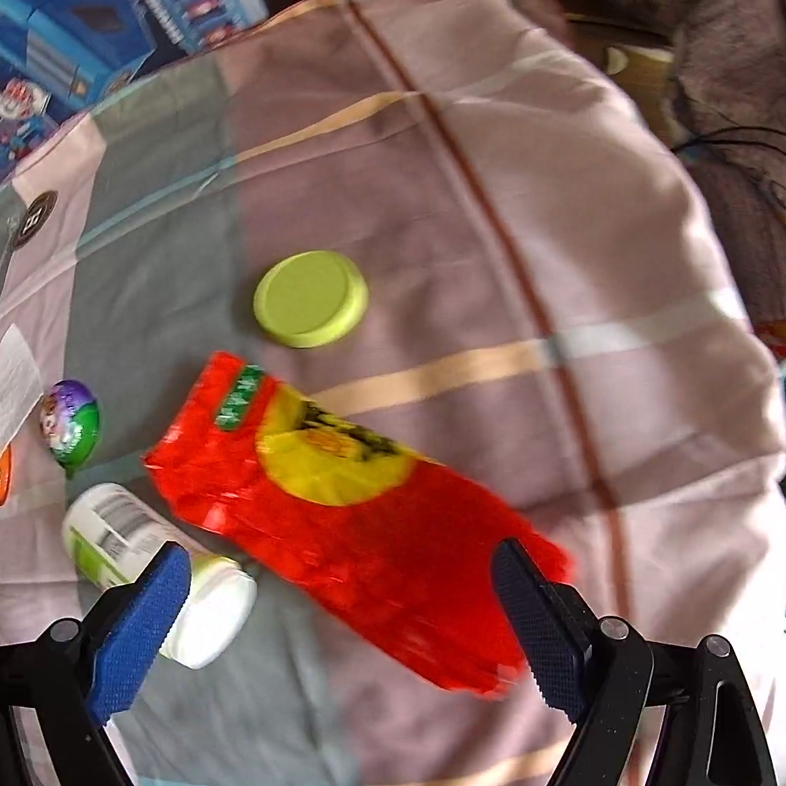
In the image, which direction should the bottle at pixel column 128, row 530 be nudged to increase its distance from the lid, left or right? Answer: Left
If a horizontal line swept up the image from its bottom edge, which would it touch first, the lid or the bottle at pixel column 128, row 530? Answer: The bottle
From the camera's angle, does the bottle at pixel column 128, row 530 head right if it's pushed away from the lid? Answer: No
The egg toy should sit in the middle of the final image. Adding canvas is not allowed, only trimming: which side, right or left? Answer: Right
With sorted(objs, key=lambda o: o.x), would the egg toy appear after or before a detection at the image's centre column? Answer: Before
